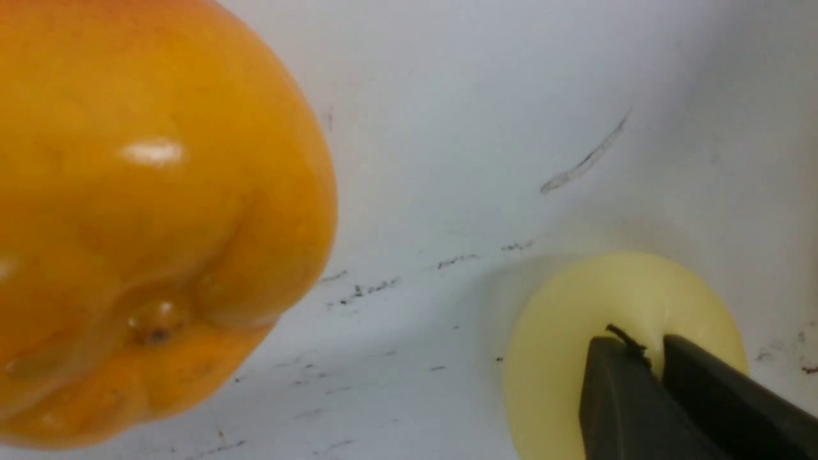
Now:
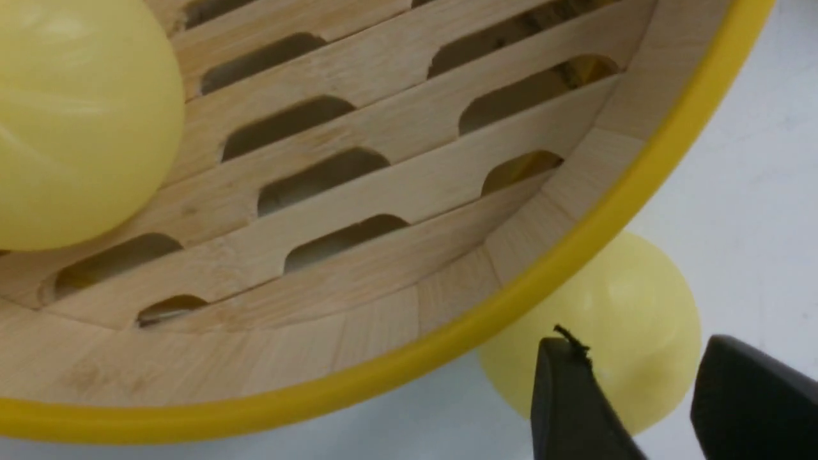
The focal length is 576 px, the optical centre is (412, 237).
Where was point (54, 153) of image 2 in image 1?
out of view
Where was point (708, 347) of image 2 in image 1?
on the gripper
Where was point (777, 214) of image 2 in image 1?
out of view
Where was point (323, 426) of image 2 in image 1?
out of view
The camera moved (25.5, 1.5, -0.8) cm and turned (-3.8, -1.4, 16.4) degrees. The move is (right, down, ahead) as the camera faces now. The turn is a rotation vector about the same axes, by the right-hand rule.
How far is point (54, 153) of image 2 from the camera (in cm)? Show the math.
Match in image 1: out of view, so can't triangulate
Estimated depth: about 9.5 cm
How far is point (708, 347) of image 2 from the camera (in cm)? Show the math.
Match in image 1: it moves with the camera, so can't triangulate
Estimated depth: about 10.8 cm
